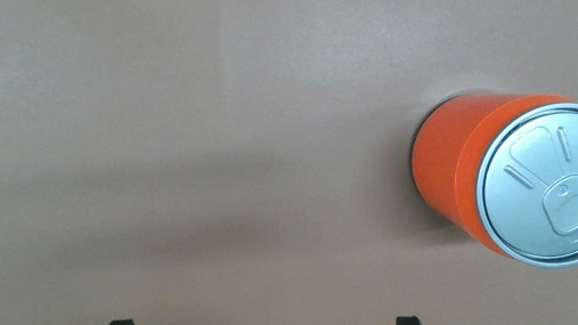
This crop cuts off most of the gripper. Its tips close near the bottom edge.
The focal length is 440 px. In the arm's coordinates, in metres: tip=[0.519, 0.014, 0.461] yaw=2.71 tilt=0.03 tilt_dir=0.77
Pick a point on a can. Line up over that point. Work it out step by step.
Can: pixel (535, 172)
Going straight down, the gripper lands at: (288, 158)
Offset right in the image ≈ 0.242 m
Offset up in the image ≈ 0.010 m, ignoring height (the point only appears below the landing spot because of the viewpoint)
Image right, in the arm's axes = (cos(yaw), sin(yaw)) = (cos(2.71), sin(2.71)) = (-0.908, 0.418)
Image up, in the arm's axes = (-sin(yaw), cos(yaw)) = (-0.418, -0.908)
Move = offset right · image right + offset up · image up = 0.242 · (-0.908, 0.418) + 0.010 · (-0.418, -0.908) = (-0.224, 0.092) m
New position = tip + move = (0.519, 0.014) + (-0.224, 0.092) = (0.295, 0.106) m
Length of the move = √((-0.224)² + 0.092²) = 0.242 m
Lined up to begin with (within 0.02 m)? 0.242 ≥ 0.02, so no
